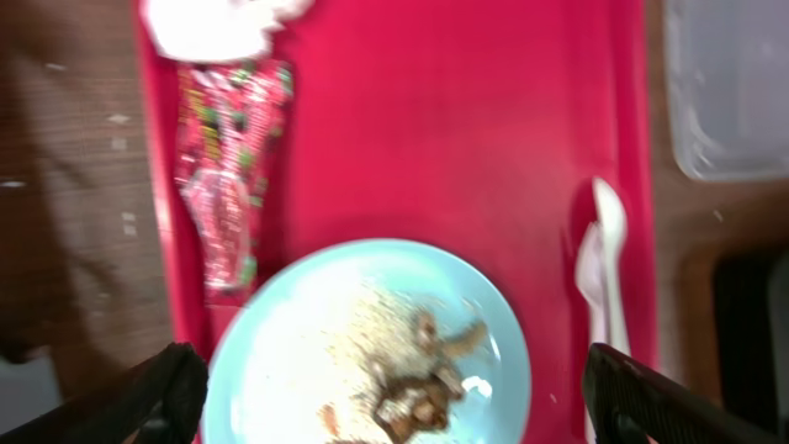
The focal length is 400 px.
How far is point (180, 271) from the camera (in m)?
0.202
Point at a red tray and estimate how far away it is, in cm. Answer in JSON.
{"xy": [470, 105], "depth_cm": 25.0}
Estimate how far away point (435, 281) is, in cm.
24.2
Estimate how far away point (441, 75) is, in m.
0.245
